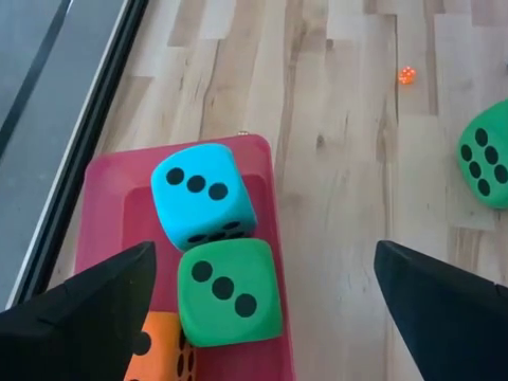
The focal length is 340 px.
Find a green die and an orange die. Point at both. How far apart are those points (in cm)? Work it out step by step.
Green die: pixel (228, 286), depth: about 26.4 cm
Orange die: pixel (406, 74), depth: about 39.3 cm
Difference in the image plane: about 29.1 cm
Depth difference = 39.3 - 26.4 = 12.9 cm
Straight-line distance = sqrt(difference in the image plane^2 + depth difference^2) = sqrt(29.1^2 + 12.9^2) = 31.8 cm
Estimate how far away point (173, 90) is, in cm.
45.2
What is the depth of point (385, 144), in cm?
37.7
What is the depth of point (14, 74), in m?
1.79
